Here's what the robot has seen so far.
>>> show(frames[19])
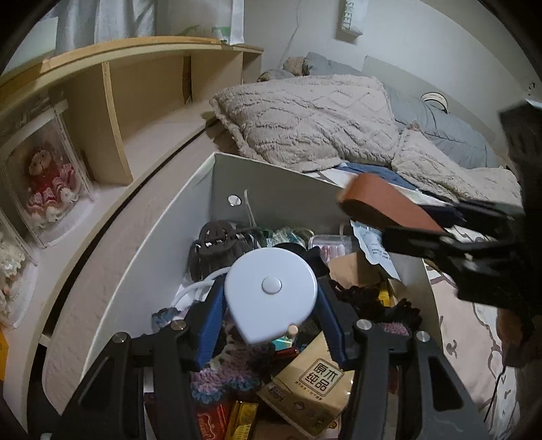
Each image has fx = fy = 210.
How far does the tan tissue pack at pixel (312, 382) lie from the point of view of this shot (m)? 0.108
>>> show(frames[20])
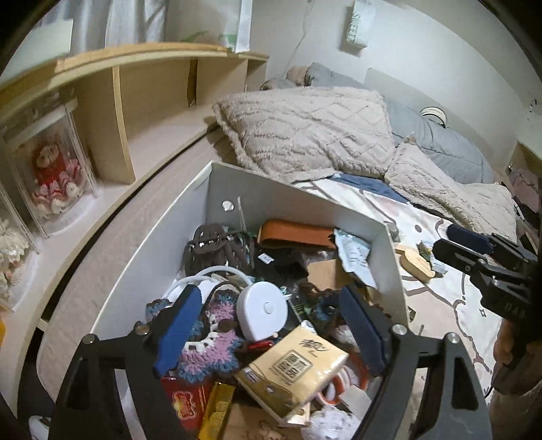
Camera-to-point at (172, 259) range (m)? 0.218
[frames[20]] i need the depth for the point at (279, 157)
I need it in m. 0.444
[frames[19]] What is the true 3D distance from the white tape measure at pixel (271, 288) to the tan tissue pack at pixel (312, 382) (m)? 0.073
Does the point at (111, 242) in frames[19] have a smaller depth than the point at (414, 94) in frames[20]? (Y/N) Y
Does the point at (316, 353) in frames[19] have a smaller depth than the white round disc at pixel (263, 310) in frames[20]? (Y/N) Y
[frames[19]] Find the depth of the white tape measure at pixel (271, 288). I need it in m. 0.106
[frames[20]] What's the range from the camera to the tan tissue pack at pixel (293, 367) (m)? 0.131
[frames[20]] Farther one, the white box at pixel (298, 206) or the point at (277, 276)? white box at pixel (298, 206)
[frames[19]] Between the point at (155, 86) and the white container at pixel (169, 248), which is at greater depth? point at (155, 86)
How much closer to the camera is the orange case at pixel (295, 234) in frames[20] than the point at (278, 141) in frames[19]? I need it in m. 0.133
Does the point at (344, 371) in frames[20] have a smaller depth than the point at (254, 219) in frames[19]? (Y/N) Y
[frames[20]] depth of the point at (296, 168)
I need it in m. 0.467
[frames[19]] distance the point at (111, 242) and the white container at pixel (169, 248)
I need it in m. 0.204
